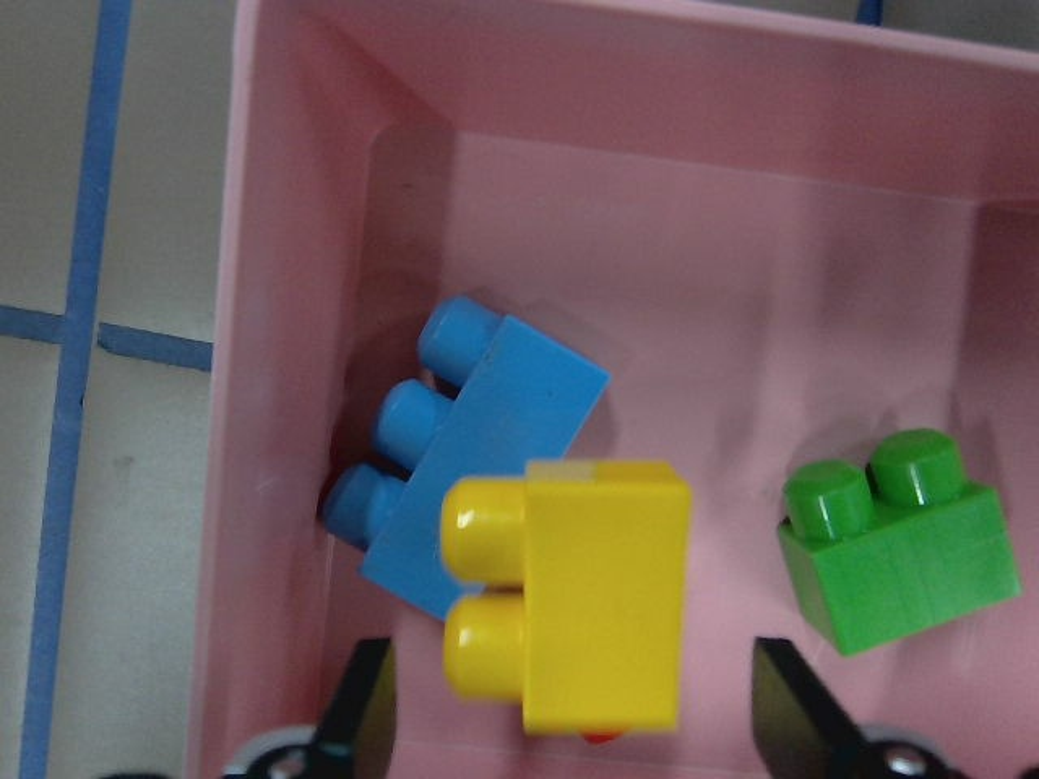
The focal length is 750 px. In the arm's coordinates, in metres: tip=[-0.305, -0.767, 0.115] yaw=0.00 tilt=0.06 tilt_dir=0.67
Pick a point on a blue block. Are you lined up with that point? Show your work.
Blue block: at (528, 396)
Where the gripper would land: (577, 643)
Offset right in the picture ≈ -0.008 m
Offset up in the picture ≈ 0.051 m
Picture right, in the arm's axes = (cos(yaw), sin(yaw)) = (cos(0.00), sin(0.00)) = (1.000, 0.000)
Picture up, in the arm's axes = (-sin(yaw), cos(yaw)) = (0.000, 1.000)
Move = offset right × picture right + offset up × picture up = -0.008 × (1.000, 0.000) + 0.051 × (0.000, 1.000) = (-0.008, 0.051) m
Target = tip + move = (-0.305, -0.767) + (-0.008, 0.051) = (-0.313, -0.716) m
Distance to move = √((-0.008)² + 0.051²) = 0.052 m
Lined up (within 0.02 m)? 0.052 ≥ 0.02, so no
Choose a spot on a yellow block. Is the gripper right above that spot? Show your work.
Yellow block: at (575, 542)
Where the gripper would land: (577, 643)
Offset right in the picture ≈ -0.001 m
Offset up in the picture ≈ 0.024 m
Picture right, in the arm's axes = (cos(yaw), sin(yaw)) = (cos(0.00), sin(0.00)) = (1.000, 0.000)
Picture up, in the arm's axes = (-sin(yaw), cos(yaw)) = (0.000, 1.000)
Move = offset right × picture right + offset up × picture up = -0.001 × (1.000, 0.000) + 0.024 × (0.000, 1.000) = (-0.001, 0.024) m
Target = tip + move = (-0.305, -0.767) + (-0.001, 0.024) = (-0.306, -0.743) m
Distance to move = √((-0.001)² + 0.024²) = 0.024 m
Lined up (within 0.02 m)? 0.024 ≥ 0.02, so no
